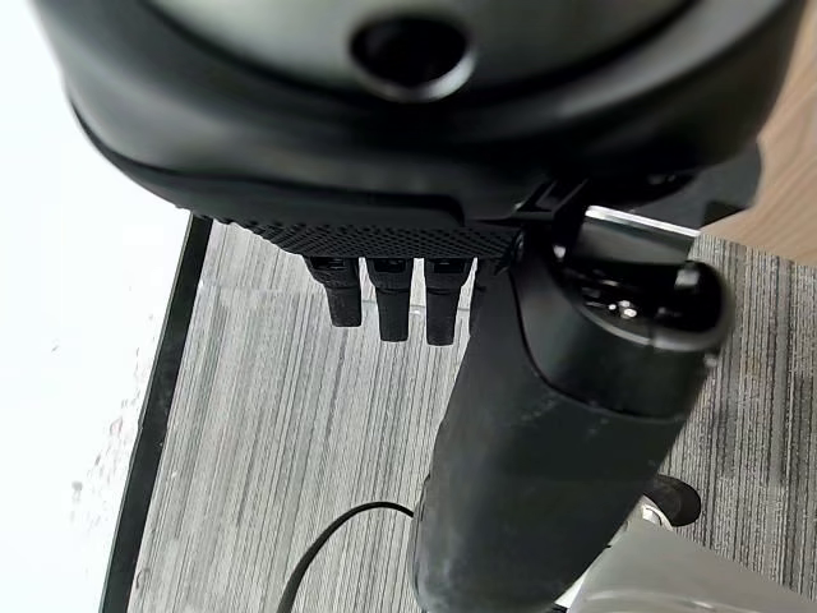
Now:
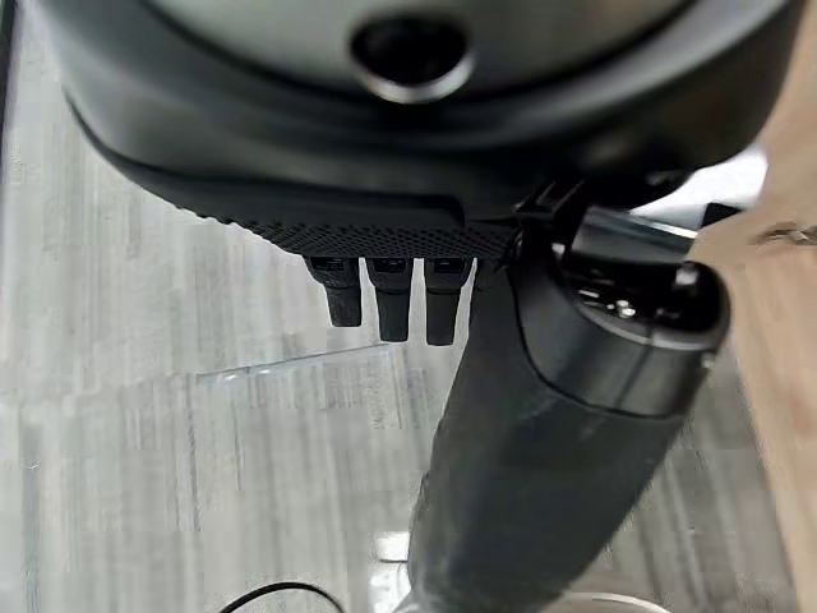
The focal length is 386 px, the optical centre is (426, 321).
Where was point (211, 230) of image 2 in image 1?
hidden
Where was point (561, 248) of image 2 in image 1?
on the gripper
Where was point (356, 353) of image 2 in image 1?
hidden
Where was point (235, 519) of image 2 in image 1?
[350, 430]
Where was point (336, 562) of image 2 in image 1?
hidden
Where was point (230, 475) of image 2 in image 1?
[356, 391]
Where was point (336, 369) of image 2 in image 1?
hidden
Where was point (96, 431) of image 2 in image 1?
[259, 315]
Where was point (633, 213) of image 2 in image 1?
moved
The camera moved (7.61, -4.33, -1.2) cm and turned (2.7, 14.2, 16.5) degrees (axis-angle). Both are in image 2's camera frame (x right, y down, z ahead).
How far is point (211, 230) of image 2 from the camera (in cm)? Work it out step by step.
Match in image 1: hidden, so can't triangulate
Depth ≈ 66.8 cm
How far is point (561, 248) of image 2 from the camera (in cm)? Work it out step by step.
Match in image 1: it moves with the camera, so can't triangulate
Depth ≈ 5.4 cm
